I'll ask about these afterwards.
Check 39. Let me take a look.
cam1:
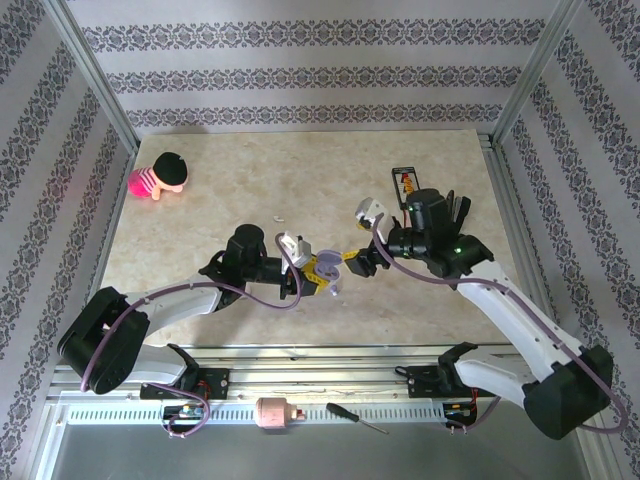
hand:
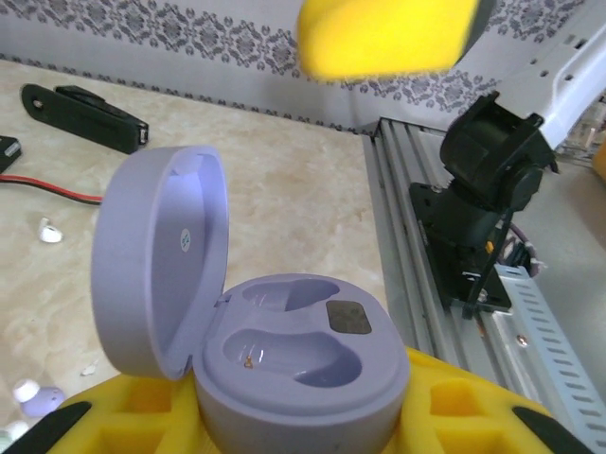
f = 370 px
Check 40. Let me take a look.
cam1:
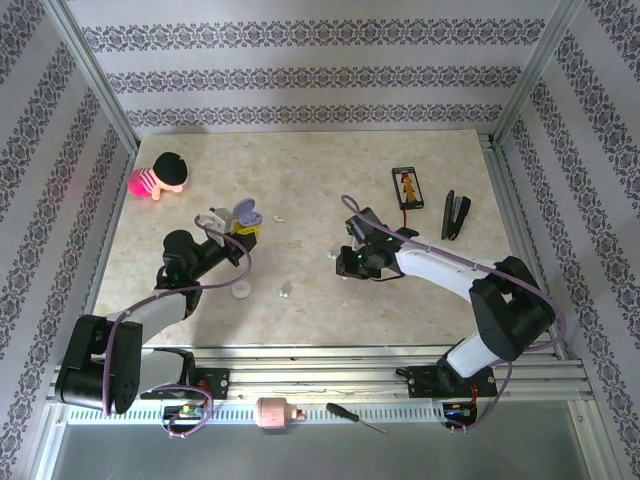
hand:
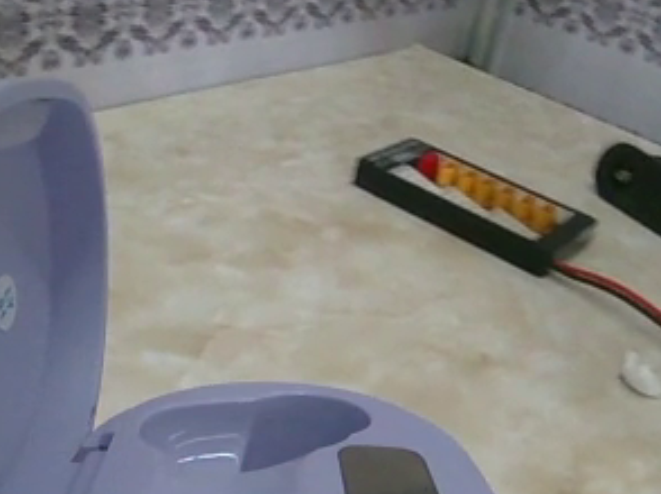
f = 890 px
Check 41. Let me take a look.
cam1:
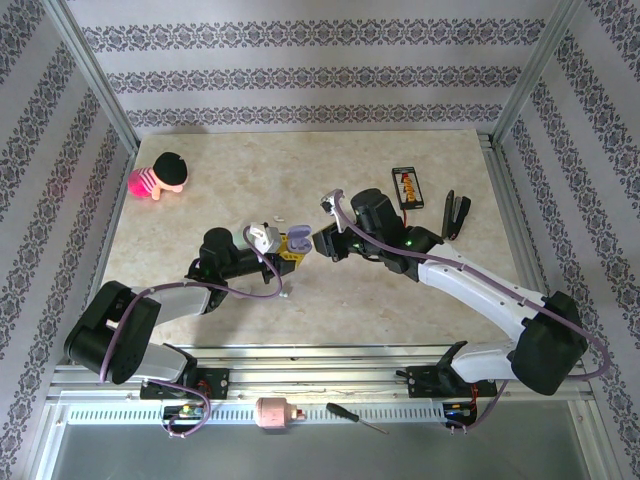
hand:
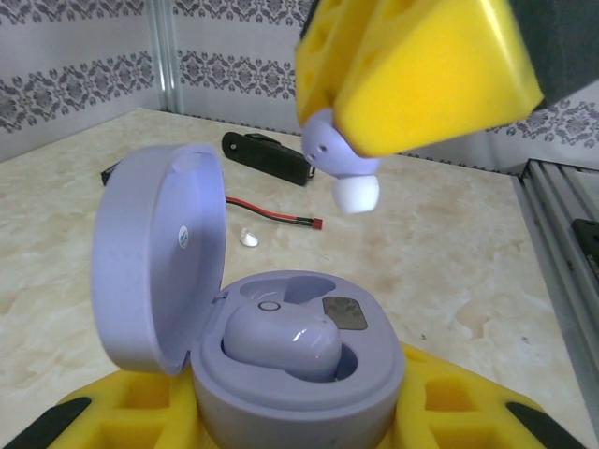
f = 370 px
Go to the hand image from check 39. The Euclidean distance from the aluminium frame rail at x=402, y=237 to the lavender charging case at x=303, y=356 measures 0.37 meters.
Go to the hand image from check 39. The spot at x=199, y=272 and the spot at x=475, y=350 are 0.30 meters apart.
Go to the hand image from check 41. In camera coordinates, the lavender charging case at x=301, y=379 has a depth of 0.07 meters.
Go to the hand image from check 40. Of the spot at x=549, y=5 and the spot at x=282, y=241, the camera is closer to the spot at x=282, y=241.
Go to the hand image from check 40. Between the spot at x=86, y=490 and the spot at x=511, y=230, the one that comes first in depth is the spot at x=86, y=490.
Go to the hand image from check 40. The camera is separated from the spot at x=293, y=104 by 0.70 meters.
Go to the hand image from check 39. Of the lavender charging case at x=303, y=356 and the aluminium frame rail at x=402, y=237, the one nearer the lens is the lavender charging case.
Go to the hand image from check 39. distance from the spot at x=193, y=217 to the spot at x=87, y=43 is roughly 0.69 meters
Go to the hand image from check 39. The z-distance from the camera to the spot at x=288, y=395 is 0.05 meters.
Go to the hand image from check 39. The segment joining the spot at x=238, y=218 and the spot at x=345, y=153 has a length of 0.22 meters.
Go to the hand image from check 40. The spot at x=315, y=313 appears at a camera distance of 0.46 meters.
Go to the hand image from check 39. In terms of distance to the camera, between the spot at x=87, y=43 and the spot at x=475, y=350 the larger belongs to the spot at x=87, y=43.
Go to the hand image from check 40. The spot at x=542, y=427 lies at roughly 0.41 meters from the camera.
